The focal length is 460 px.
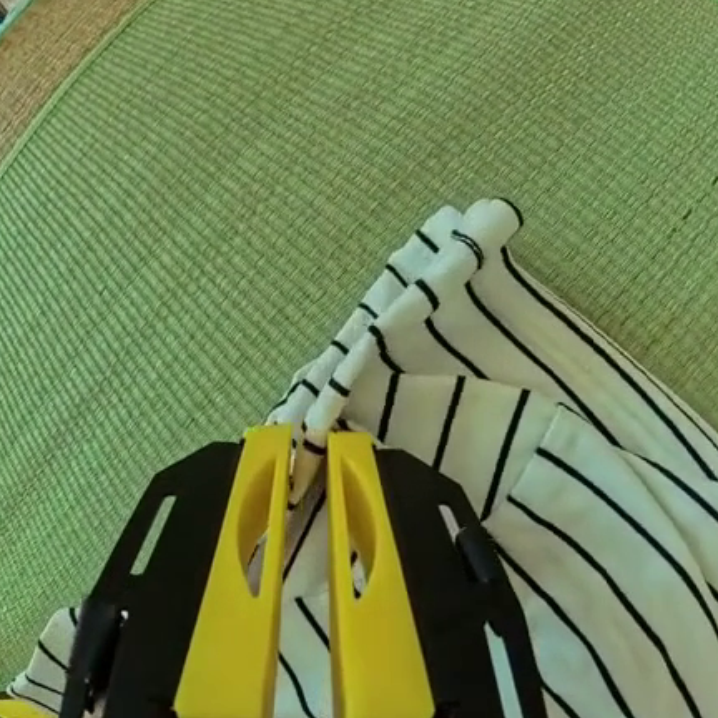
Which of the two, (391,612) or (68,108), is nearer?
(391,612)

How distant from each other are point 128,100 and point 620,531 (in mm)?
419

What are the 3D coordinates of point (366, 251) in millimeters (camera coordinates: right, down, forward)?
(4, -54, 232)

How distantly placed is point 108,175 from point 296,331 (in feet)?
0.67

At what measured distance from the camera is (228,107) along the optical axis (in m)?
0.28

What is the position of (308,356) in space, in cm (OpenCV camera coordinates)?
(-2.4, -0.2, 22.6)

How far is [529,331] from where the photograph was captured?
197 mm

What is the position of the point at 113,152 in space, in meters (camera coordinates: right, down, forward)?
(-0.175, -0.161, 0.304)

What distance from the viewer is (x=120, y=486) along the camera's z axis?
239 millimetres

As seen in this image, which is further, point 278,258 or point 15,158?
point 15,158

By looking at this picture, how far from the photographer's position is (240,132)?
274 millimetres

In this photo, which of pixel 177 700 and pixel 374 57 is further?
pixel 374 57

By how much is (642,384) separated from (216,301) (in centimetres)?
21.5

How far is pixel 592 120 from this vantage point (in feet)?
0.72

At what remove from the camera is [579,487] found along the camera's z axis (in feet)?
0.56

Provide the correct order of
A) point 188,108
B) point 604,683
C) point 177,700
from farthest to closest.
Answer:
point 188,108
point 604,683
point 177,700

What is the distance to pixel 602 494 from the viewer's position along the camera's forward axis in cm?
16.7

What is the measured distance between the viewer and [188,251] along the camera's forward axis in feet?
0.86

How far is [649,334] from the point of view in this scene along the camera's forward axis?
0.19 metres

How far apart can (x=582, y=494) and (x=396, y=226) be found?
0.15m

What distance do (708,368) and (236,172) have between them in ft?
0.89

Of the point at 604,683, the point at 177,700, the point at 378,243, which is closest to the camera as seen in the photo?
the point at 177,700

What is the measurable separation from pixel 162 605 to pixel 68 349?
0.27m
